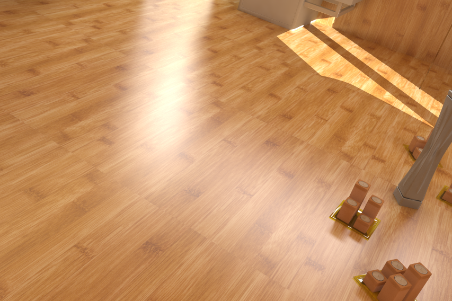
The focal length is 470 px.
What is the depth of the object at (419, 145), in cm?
212.5
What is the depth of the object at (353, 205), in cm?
160.4
